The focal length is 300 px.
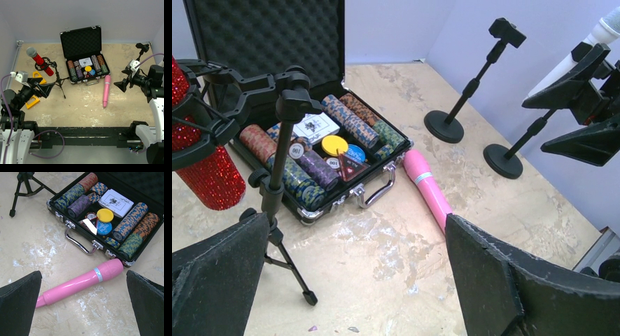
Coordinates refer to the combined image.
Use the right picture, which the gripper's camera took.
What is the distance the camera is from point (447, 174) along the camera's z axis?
67.5 cm

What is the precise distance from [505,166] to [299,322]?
0.592 m

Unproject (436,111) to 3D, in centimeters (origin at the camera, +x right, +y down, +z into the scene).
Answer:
(10.6, -14.9, 80.8)

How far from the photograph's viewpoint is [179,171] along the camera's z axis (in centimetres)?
20.6

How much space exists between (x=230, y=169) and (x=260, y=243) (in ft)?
0.432

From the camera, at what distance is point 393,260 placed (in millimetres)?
476

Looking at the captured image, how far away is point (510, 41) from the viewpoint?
61.3 cm

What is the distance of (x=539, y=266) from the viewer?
0.087 meters

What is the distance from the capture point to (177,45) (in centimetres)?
54.4

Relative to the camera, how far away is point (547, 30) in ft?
2.563

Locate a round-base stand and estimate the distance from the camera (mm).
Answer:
(501, 159), 776 mm

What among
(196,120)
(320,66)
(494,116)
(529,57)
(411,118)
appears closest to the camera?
(196,120)

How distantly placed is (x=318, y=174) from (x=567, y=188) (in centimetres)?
68.3

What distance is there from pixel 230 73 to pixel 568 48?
2.630 feet

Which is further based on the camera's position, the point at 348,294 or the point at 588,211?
the point at 588,211

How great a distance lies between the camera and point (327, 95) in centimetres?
62.3

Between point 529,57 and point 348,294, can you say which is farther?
point 529,57

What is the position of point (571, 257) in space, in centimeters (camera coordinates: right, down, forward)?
(37.0, 19.1, 66.2)
